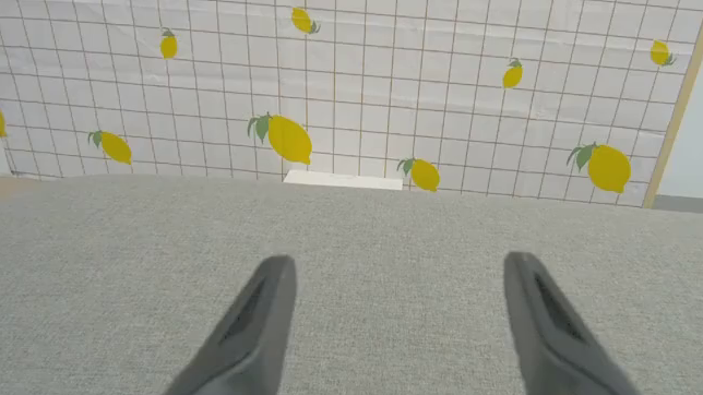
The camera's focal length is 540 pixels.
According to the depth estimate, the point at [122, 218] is 420 millimeters from the camera.
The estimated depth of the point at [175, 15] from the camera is 920 millimeters.
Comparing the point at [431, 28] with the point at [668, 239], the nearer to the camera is the point at [668, 239].
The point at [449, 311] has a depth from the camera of 314 millimeters.
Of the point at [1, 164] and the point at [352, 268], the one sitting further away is the point at [1, 164].
